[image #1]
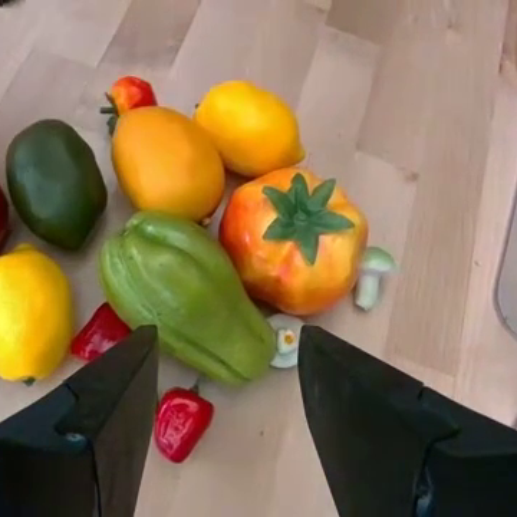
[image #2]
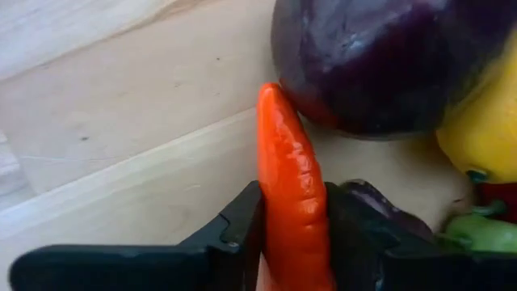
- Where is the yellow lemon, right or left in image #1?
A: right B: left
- B
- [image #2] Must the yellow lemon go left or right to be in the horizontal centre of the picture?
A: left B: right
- A
